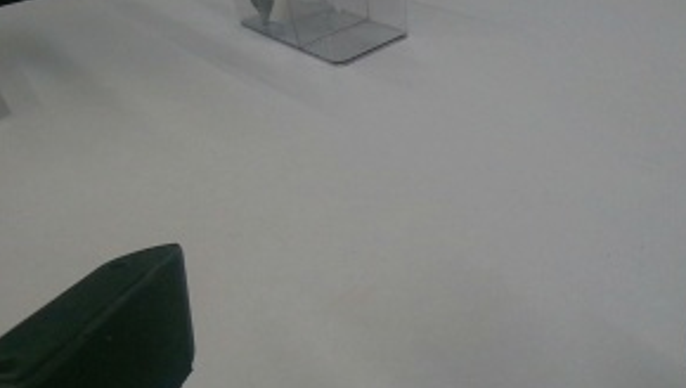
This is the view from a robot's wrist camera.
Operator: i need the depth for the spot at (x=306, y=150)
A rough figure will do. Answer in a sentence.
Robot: From the lens, the spot at (x=306, y=150) is about 0.25 m away.
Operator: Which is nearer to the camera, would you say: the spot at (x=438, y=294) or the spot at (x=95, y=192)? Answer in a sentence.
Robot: When the spot at (x=438, y=294) and the spot at (x=95, y=192) are compared by distance to the camera, the closer is the spot at (x=438, y=294).
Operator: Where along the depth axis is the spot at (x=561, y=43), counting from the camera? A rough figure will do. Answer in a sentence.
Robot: The distance from the camera to the spot at (x=561, y=43) is 0.30 m.
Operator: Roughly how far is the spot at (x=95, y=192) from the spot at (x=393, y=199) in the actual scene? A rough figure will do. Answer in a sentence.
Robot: The actual distance between the spot at (x=95, y=192) and the spot at (x=393, y=199) is close to 0.14 m.
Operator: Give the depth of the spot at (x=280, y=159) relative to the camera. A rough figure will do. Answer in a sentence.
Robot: The image puts the spot at (x=280, y=159) at a depth of 0.24 m.
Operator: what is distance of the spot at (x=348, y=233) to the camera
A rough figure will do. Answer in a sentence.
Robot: The spot at (x=348, y=233) lies at roughly 0.19 m from the camera.
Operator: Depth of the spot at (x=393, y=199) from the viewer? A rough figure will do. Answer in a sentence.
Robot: The distance from the camera to the spot at (x=393, y=199) is 0.21 m.
